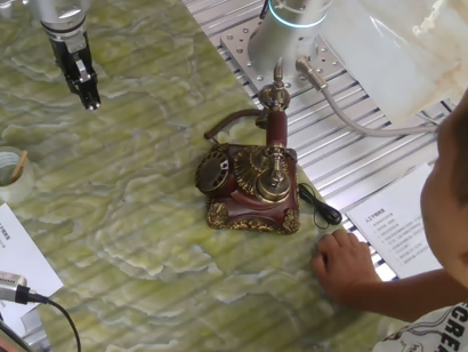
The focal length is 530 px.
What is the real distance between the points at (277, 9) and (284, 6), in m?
0.02
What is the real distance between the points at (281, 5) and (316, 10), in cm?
7.1
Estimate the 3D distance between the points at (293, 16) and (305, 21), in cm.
2.7
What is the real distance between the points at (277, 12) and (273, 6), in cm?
1.7
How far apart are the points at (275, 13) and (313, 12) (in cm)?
7.9
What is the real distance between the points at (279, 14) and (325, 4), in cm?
9.4
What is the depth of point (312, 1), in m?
1.02
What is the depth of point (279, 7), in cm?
107.3
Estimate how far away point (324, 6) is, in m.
1.05
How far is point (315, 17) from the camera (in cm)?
107.2
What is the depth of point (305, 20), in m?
1.07
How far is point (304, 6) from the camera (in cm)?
103.6
